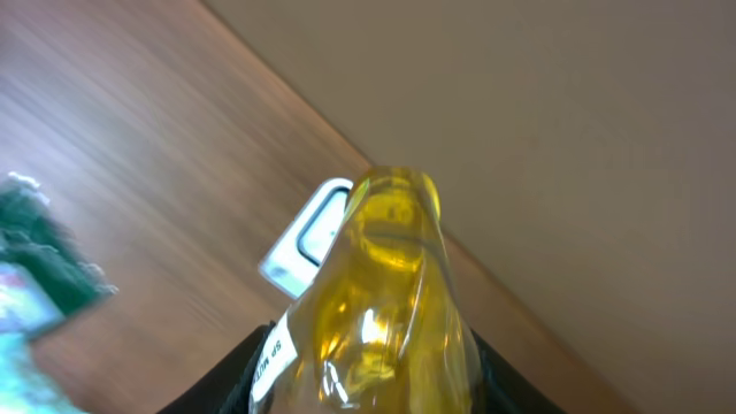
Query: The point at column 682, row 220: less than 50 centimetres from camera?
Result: Yes.
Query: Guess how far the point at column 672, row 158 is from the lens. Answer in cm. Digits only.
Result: 28.6
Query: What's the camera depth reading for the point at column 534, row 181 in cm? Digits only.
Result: 37.9
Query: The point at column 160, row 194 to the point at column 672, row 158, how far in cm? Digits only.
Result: 47.2
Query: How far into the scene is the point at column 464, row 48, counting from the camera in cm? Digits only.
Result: 32.7
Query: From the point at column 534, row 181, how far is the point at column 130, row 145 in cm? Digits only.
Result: 43.1
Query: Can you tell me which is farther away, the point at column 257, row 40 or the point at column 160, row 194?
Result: point at column 257, row 40
